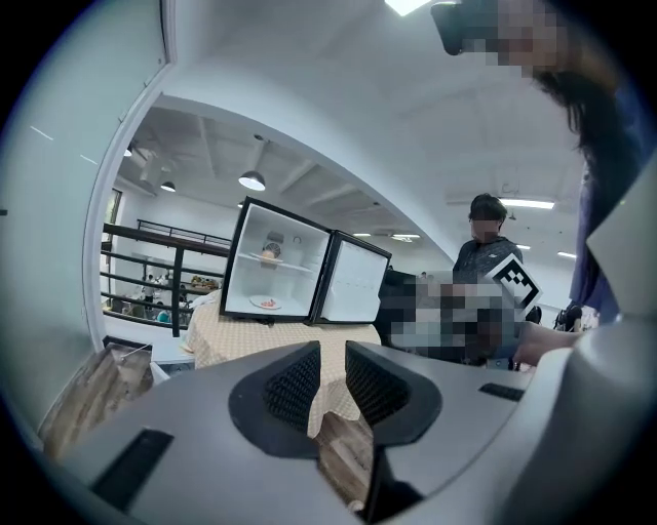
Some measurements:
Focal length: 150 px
Prompt: Estimate the distance between the camera and point (283, 279). Tell me briefly.
Response: Roughly 34.1 in.

Prompt: How far do you reckon point (362, 334) is from point (401, 251)? Tell me briefly.
Response: About 196.8 in.

Prompt: Kindly provide the distance between point (321, 212) and point (283, 279). Tell me briefly.
Response: Roughly 179.4 in in a straight line.

Prompt: Which one is less deep in the scene, point (303, 351) or point (321, 212)? Answer in a sentence.
Response: Point (303, 351) is in front.

Prompt: Give me the depth of point (256, 248). Tell me briefly.
Response: 29.6 in, roughly.

Prompt: Checking: how far is point (362, 334) from my camera right now? Tell me briefly.
Response: 30.5 in or so.

